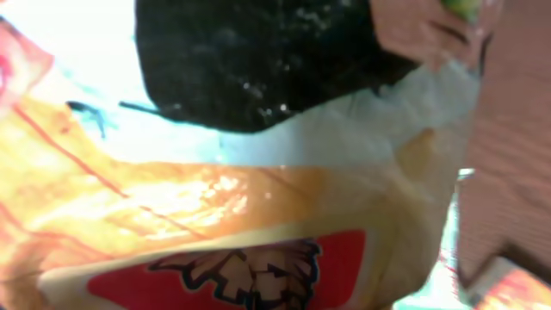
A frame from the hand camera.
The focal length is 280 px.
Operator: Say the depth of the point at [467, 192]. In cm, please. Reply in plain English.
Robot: Roughly 22.7 centimetres.
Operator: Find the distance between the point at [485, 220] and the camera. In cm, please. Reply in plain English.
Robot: I'd say 22.7 centimetres.
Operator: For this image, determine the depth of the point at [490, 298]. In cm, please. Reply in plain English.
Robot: Depth: 23.2 centimetres.
